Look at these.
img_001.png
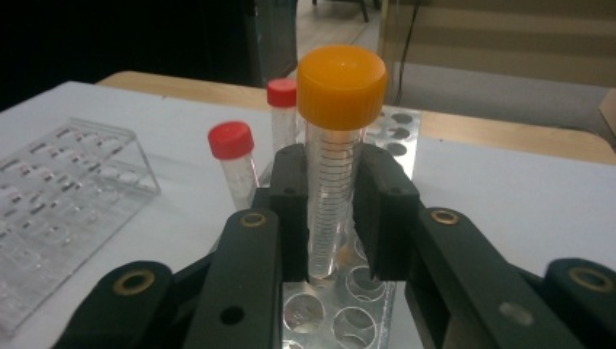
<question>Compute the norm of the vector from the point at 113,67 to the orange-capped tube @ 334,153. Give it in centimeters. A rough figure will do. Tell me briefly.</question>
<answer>Roughly 136 centimetres.</answer>
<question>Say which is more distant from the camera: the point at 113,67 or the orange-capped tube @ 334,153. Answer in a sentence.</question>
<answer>The point at 113,67 sits farther back.</answer>
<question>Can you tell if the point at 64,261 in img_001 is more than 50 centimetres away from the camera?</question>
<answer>No.</answer>
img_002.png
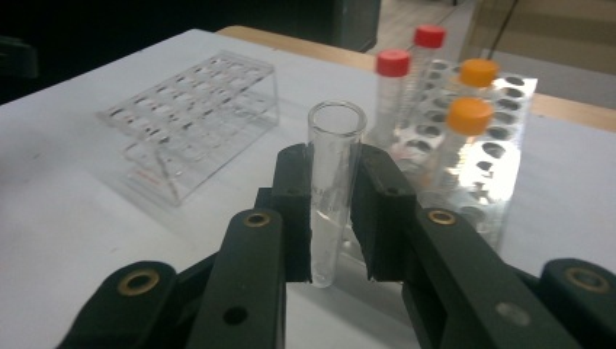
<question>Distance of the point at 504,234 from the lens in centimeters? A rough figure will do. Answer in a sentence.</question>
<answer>The point at 504,234 sits about 26 centimetres away.</answer>
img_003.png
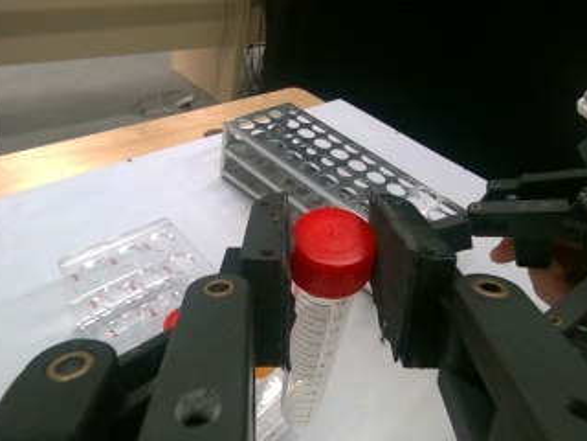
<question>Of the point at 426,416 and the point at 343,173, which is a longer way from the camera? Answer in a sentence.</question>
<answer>My answer is the point at 343,173.</answer>
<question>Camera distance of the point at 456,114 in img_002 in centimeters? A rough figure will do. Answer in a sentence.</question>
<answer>It's 16 centimetres away.</answer>
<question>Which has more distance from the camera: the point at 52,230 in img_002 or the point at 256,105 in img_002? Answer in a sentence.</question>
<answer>It's the point at 256,105 in img_002.</answer>
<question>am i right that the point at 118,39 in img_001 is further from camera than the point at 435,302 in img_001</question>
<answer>Yes.</answer>
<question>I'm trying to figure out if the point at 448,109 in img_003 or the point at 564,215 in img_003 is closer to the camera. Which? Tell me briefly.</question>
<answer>The point at 564,215 in img_003.</answer>
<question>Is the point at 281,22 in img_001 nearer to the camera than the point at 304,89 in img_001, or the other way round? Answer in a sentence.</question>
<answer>That would be the point at 304,89 in img_001.</answer>
